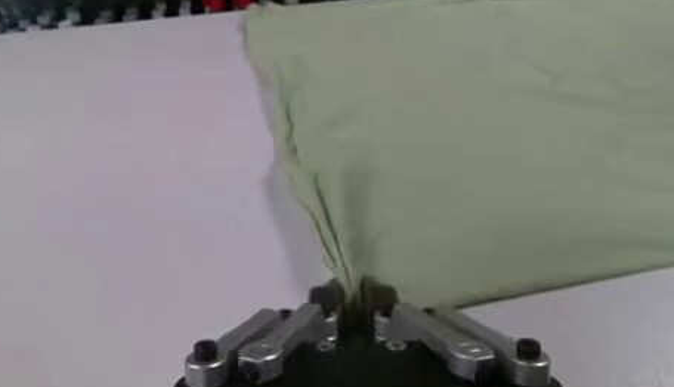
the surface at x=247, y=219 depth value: 11.5 inches
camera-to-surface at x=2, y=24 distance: 48.1 inches
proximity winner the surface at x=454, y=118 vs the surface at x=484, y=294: the surface at x=484, y=294
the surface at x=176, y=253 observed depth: 10.7 inches
